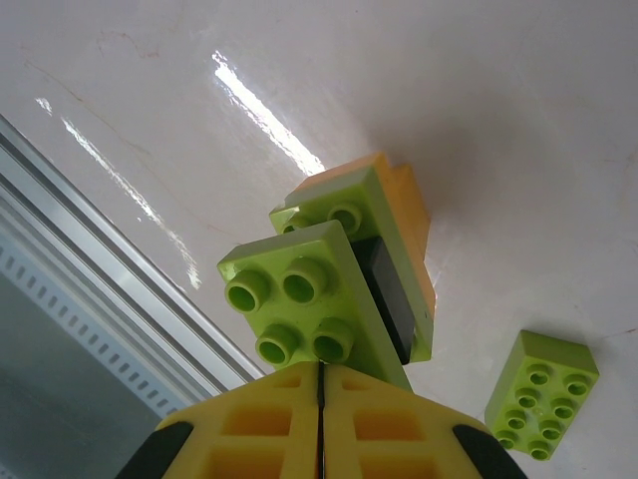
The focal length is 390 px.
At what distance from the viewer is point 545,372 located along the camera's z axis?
0.584 feet

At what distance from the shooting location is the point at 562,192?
163 mm

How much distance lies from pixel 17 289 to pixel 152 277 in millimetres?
149

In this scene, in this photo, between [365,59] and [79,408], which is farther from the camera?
[79,408]

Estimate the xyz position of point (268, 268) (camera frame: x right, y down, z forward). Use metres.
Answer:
(-0.011, 0.007, 0.089)

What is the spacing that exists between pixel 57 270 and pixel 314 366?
286mm

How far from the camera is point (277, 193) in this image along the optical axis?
0.676ft

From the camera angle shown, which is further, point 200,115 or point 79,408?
point 79,408

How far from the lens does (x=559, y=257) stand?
175mm

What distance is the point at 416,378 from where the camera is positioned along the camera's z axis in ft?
0.759

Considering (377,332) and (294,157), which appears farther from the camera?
(294,157)

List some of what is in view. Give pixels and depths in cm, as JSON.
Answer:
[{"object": "long green brick", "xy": [543, 394], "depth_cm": 18.7}]

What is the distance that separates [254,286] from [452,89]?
4.85 inches

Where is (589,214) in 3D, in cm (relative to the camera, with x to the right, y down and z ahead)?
(11.5, -1.1, 16.4)

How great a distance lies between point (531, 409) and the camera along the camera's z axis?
19.2 cm

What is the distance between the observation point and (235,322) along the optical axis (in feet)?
0.845

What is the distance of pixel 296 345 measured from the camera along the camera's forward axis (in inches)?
3.66

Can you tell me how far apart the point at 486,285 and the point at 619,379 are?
0.265 feet
